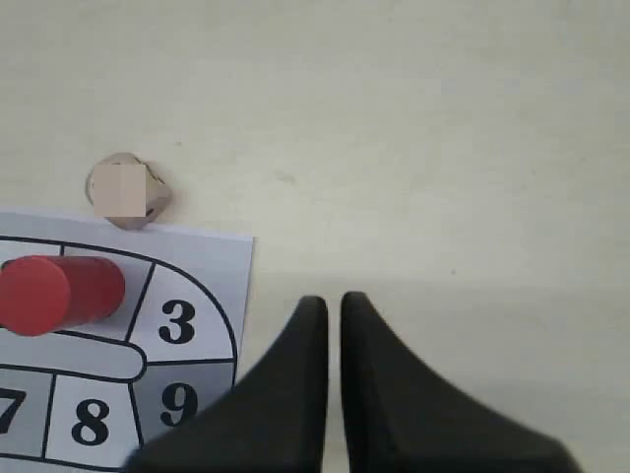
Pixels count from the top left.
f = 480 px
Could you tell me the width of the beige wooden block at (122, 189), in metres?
0.039 m.
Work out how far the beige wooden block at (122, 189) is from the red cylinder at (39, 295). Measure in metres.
0.059 m.
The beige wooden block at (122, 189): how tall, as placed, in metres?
0.029 m.
